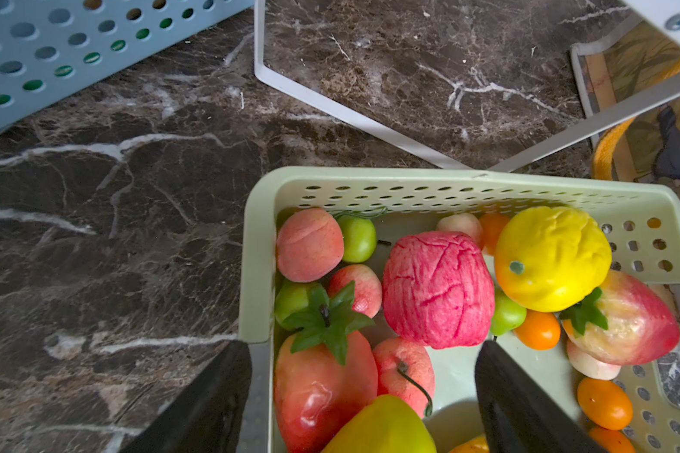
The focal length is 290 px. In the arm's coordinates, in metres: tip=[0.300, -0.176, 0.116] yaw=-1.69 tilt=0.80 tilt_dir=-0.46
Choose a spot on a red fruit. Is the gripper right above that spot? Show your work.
Red fruit: pixel (323, 392)
Where the gripper would land: (323, 334)
Offset right in the picture ≈ 0.001 m
Offset up in the picture ≈ -0.024 m
Picture right, in the arm's axes = (cos(yaw), sin(yaw)) = (cos(-1.69), sin(-1.69)) = (-0.119, -0.993)
Picture up, in the arm's axes = (-sin(yaw), cos(yaw)) = (0.993, -0.119)
Move = offset right × picture right + offset up × picture up = 0.001 × (-0.119, -0.993) + (-0.024) × (0.993, -0.119) = (-0.024, 0.002) m
Target = tip + move = (0.300, -0.176) + (-0.024, 0.002) = (0.276, -0.174) m
Length of the move = √((-0.024)² + 0.002²) = 0.024 m
Lined up (within 0.02 m)? 0.024 ≥ 0.02, so no
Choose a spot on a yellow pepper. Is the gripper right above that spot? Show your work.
Yellow pepper: pixel (386, 428)
Where the gripper would land: (323, 334)
Offset right in the picture ≈ 0.019 m
Offset up in the picture ≈ -0.028 m
Picture right, in the arm's axes = (cos(yaw), sin(yaw)) = (cos(-1.69), sin(-1.69)) = (-0.119, -0.993)
Picture up, in the arm's axes = (-sin(yaw), cos(yaw)) = (0.993, -0.119)
Move = offset right × picture right + offset up × picture up = 0.019 × (-0.119, -0.993) + (-0.028) × (0.993, -0.119) = (-0.030, -0.016) m
Target = tip + move = (0.300, -0.176) + (-0.030, -0.016) = (0.270, -0.192) m
Length of the move = √((-0.030)² + (-0.016)²) = 0.034 m
Lined up (within 0.02 m)? 0.034 ≥ 0.02, so no
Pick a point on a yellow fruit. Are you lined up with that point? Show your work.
Yellow fruit: pixel (554, 248)
Where the gripper would land: (323, 334)
Offset right in the picture ≈ 0.111 m
Offset up in the picture ≈ 0.038 m
Picture right, in the arm's axes = (cos(yaw), sin(yaw)) = (cos(-1.69), sin(-1.69)) = (-0.119, -0.993)
Picture up, in the arm's axes = (-sin(yaw), cos(yaw)) = (0.993, -0.119)
Move = offset right × picture right + offset up × picture up = 0.111 × (-0.119, -0.993) + 0.038 × (0.993, -0.119) = (0.025, -0.115) m
Target = tip + move = (0.300, -0.176) + (0.025, -0.115) = (0.325, -0.291) m
Length of the move = √(0.025² + (-0.115)²) = 0.118 m
Lined up (within 0.02 m)? 0.118 ≥ 0.02, so no
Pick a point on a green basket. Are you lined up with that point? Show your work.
Green basket: pixel (638, 212)
Where the gripper would land: (323, 334)
Offset right in the picture ≈ 0.241 m
Offset up in the picture ≈ 0.070 m
Picture right, in the arm's axes = (cos(yaw), sin(yaw)) = (cos(-1.69), sin(-1.69)) = (-0.119, -0.993)
Picture up, in the arm's axes = (-sin(yaw), cos(yaw)) = (0.993, -0.119)
Move = offset right × picture right + offset up × picture up = 0.241 × (-0.119, -0.993) + 0.070 × (0.993, -0.119) = (0.041, -0.248) m
Target = tip + move = (0.300, -0.176) + (0.041, -0.248) = (0.341, -0.424) m
Length of the move = √(0.041² + (-0.248)²) = 0.251 m
Lined up (within 0.02 m)? 0.251 ≥ 0.02, so no
